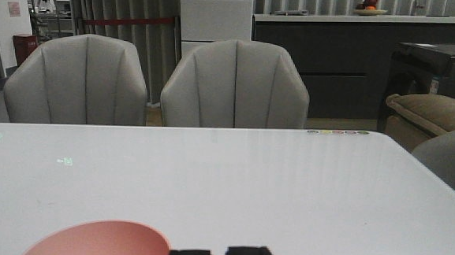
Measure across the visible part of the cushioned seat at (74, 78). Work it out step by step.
Real span ≈ 41.7 cm
Edge pixels: (9, 77), (144, 80)
Apparent span = √((144 − 9)² + (80 − 77)²) = 135 px
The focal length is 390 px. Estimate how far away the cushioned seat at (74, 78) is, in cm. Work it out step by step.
Depth = focal length × real span ÷ apparent span = 390 × 41.7 ÷ 135 = 120.5 cm
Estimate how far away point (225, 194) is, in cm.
59.5
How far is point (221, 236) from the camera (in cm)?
48.6
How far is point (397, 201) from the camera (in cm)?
57.6
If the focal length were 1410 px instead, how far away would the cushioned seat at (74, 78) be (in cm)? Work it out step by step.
Depth = focal length × real span ÷ apparent span = 1410 × 41.7 ÷ 135 = 435.5 cm
